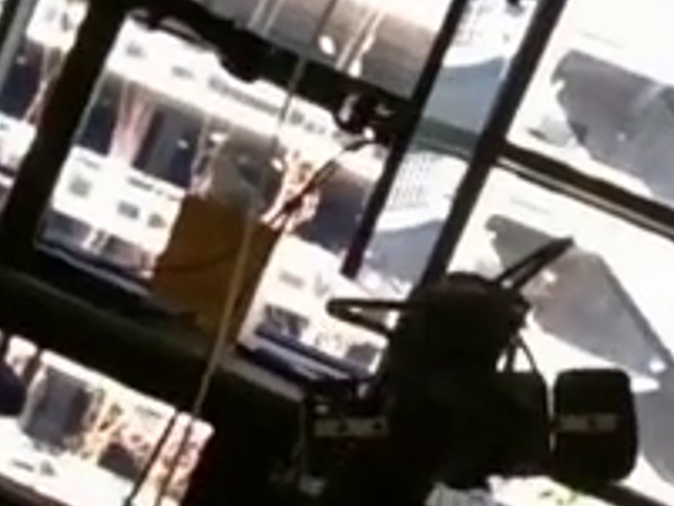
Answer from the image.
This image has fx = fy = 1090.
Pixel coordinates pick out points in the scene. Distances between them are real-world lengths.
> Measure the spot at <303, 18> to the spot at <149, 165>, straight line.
2 feet
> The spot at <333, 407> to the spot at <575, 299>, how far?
9 feet
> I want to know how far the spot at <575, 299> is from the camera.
11 feet
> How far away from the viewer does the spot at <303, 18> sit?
10 feet
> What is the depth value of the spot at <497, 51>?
11 feet
